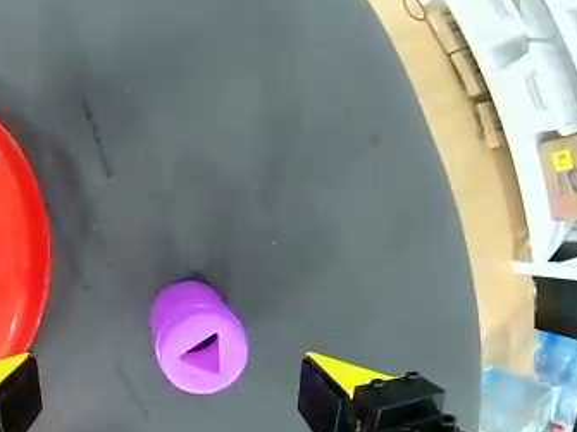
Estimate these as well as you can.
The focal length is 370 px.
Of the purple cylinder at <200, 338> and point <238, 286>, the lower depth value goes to the purple cylinder at <200, 338>.
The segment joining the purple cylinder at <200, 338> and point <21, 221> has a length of 0.089 m.
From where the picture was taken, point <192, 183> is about 0.162 m away.
